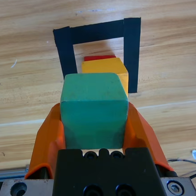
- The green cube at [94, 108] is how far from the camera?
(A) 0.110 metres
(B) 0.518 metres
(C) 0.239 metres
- (A)
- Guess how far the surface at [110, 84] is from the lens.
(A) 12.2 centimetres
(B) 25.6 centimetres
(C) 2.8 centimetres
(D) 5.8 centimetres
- (A)
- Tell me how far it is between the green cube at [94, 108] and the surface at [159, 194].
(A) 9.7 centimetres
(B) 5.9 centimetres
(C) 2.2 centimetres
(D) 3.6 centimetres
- (B)
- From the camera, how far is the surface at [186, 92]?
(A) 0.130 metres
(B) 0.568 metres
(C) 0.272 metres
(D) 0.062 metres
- (C)
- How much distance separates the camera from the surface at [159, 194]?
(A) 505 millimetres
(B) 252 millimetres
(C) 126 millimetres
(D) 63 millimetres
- (D)
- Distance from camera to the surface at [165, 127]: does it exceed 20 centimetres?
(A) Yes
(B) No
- (A)
